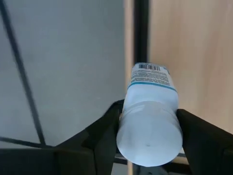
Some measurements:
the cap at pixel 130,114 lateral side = Left
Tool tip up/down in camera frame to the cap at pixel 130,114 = Up
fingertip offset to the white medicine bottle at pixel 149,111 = Left: 0 cm, up: 1 cm and back: 2 cm
